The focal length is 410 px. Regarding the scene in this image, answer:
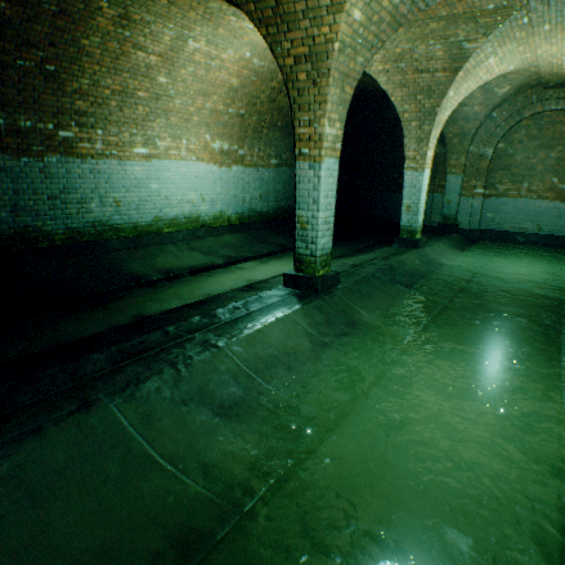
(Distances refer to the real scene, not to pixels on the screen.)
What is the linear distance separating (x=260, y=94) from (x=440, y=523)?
1084 centimetres

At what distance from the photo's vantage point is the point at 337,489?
9.33 ft

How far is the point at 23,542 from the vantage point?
2.16 metres

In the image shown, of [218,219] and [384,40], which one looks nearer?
[384,40]

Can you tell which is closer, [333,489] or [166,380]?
[333,489]

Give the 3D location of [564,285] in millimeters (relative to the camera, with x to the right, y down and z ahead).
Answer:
(5801, 68, 8278)

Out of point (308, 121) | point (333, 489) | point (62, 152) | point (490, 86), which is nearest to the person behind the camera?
point (333, 489)

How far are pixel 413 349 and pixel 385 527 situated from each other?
2987 millimetres

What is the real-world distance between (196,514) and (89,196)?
728 centimetres

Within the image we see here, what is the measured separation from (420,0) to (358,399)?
5.11 m

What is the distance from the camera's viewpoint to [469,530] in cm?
251

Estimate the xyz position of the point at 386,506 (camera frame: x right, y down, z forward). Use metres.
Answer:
(0.70, 1.50, 2.70)

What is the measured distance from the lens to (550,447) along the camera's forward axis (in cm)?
333

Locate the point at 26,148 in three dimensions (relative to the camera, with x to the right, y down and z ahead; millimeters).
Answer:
(-4304, -2238, 7146)

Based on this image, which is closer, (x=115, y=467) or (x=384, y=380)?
(x=115, y=467)

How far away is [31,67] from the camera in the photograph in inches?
268

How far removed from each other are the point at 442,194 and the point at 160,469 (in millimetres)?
13475

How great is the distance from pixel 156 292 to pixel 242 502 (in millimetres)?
5460

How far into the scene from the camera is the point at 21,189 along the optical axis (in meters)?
7.20

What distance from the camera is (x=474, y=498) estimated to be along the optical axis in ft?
9.08

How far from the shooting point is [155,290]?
301 inches

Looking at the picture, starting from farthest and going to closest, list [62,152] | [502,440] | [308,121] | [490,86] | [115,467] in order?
[490,86], [62,152], [308,121], [502,440], [115,467]

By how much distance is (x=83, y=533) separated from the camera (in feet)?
7.42
